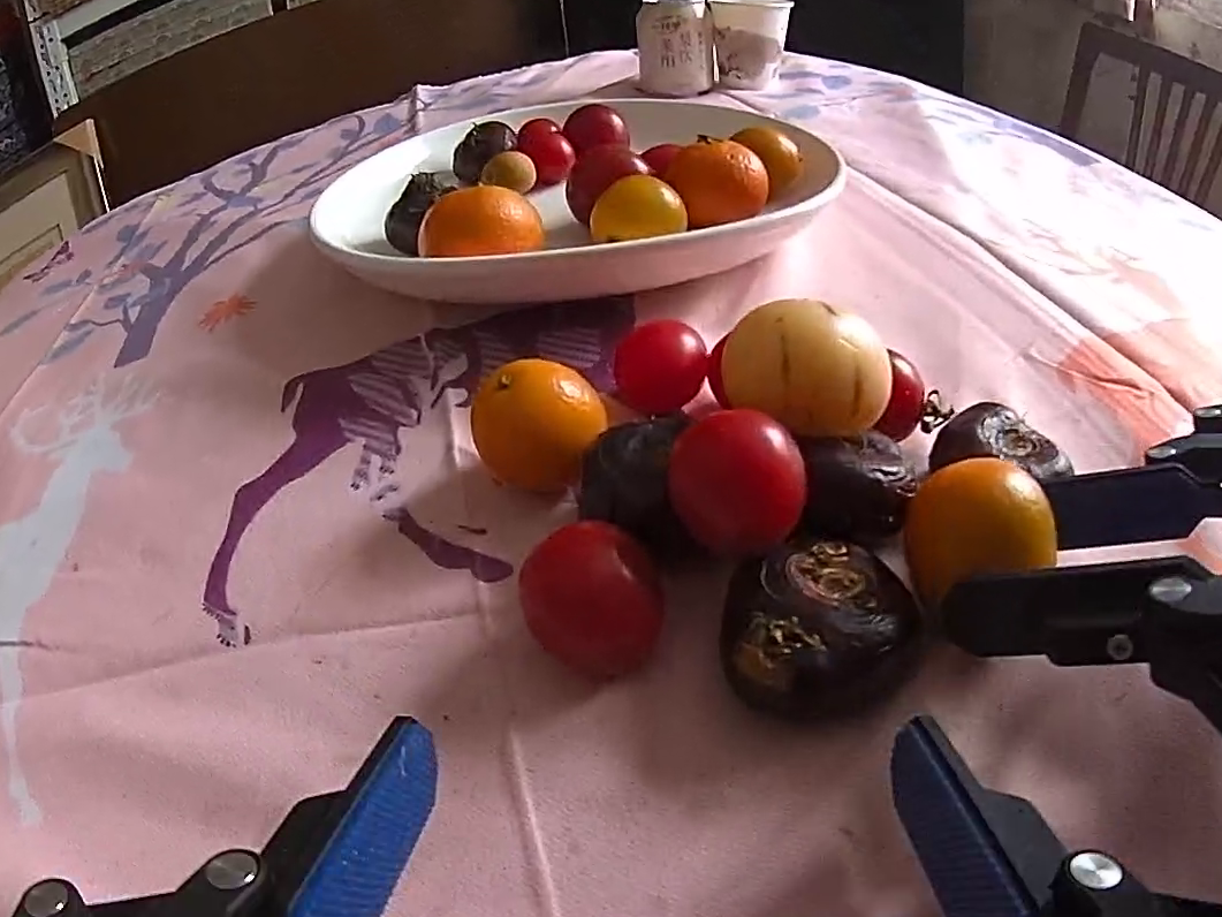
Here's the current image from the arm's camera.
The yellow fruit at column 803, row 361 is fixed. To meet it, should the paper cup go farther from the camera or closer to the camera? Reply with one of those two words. Closer.
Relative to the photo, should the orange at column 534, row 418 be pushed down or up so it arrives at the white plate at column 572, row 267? Up.
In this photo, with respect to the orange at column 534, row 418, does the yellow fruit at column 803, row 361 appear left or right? Right.
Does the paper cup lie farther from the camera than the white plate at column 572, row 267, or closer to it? Farther.
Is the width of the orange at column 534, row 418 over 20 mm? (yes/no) Yes.
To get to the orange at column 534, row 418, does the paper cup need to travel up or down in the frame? Down.
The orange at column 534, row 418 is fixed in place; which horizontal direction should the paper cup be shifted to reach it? Left.
